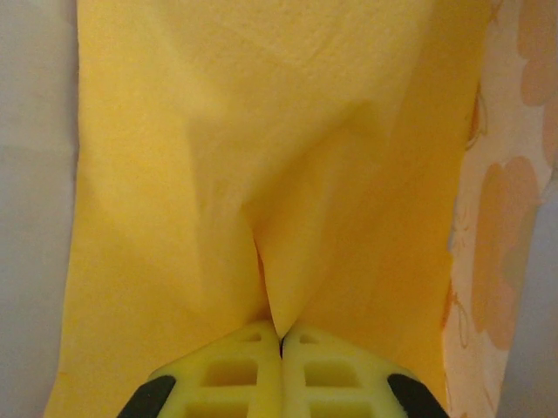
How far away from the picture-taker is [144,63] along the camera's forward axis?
4.23 inches

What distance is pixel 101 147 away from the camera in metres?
0.119

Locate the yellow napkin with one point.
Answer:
(261, 131)

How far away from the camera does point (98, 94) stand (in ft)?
0.382

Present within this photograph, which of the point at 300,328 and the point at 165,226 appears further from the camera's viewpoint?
the point at 165,226

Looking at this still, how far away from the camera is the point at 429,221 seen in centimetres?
11.8

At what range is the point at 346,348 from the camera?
0.073m

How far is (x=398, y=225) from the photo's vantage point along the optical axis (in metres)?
0.117

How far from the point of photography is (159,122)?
0.109 m

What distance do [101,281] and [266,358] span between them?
0.082m

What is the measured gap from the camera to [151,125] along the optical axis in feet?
0.363

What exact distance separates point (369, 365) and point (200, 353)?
3.5cm

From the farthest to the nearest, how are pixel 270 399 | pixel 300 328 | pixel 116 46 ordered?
pixel 116 46 → pixel 300 328 → pixel 270 399

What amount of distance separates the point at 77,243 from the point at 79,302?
0.073 feet

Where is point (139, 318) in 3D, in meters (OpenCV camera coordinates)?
(-0.049, 0.039, 0.124)

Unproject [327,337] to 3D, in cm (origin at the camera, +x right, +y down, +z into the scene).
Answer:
(1.2, 2.9, 7.9)

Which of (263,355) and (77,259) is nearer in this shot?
(263,355)
